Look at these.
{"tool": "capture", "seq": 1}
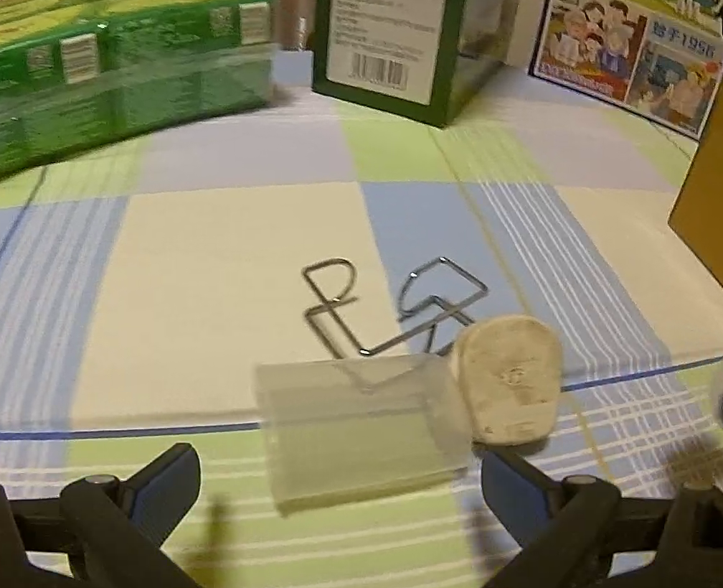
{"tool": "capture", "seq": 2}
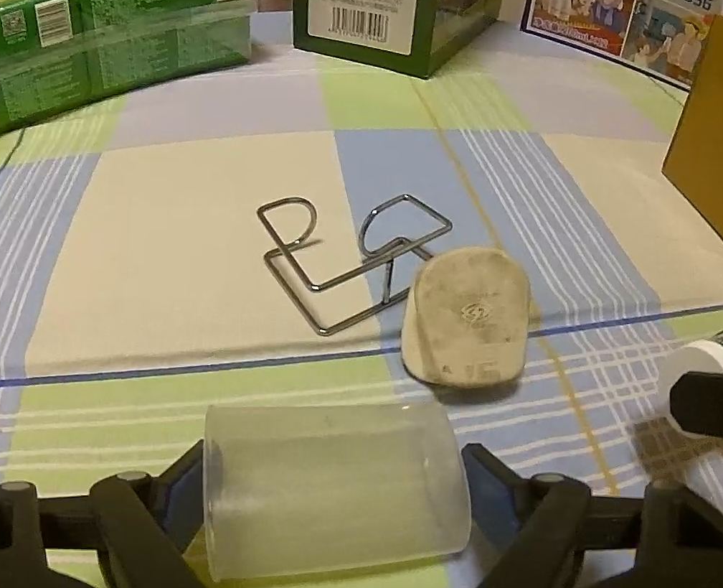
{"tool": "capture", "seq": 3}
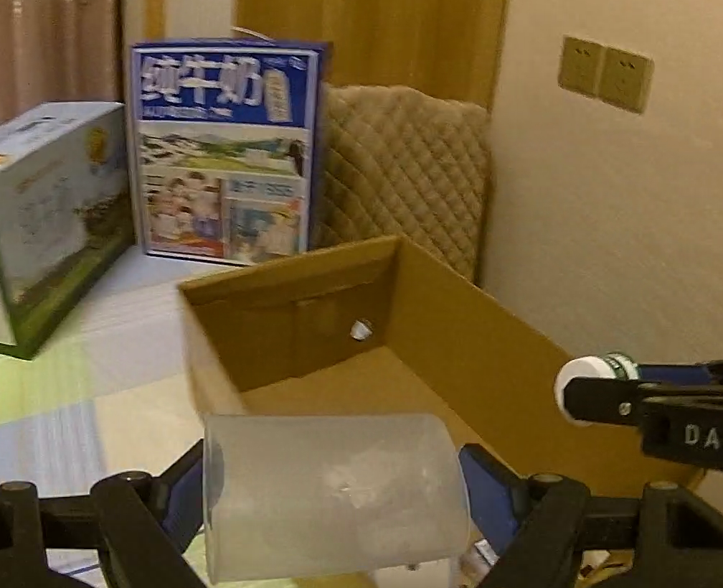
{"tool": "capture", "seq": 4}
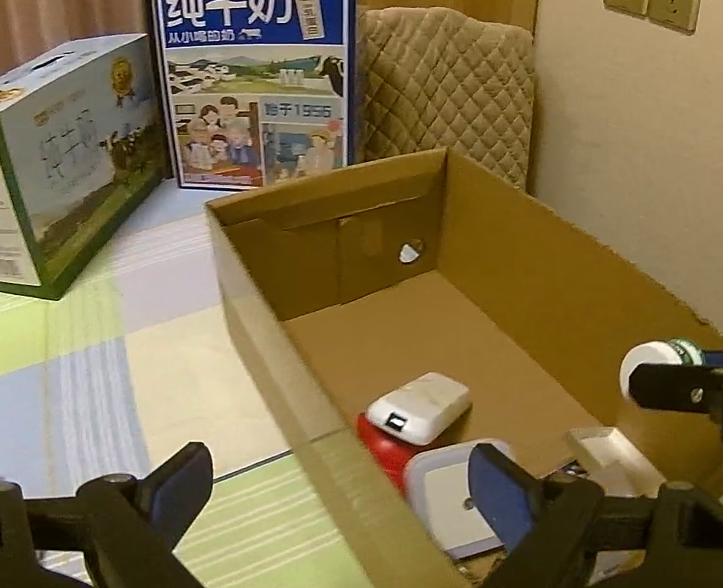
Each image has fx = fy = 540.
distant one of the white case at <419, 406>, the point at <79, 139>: point at <79, 139>
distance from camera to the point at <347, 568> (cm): 28.9
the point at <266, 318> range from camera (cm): 27.9
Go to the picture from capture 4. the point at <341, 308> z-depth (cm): 47.2
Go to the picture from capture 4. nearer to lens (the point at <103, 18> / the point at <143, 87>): point at <143, 87>
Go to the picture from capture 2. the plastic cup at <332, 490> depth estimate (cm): 13.3
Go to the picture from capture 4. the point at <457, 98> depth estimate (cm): 76.8
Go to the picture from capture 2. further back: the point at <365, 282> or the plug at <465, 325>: point at <365, 282>
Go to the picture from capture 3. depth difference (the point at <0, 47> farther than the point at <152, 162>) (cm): 42.0
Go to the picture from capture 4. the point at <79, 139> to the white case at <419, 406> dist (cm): 42.5
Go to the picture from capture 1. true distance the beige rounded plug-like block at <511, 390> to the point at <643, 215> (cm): 25.4
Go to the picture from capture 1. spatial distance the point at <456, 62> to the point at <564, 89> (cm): 25.1
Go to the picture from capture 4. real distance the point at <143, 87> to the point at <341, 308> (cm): 37.8
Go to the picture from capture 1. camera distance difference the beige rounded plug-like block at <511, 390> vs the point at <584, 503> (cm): 11.0
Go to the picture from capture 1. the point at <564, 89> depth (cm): 56.6
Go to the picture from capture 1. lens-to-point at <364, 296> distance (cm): 26.6
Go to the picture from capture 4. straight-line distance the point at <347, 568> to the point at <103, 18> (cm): 145.5
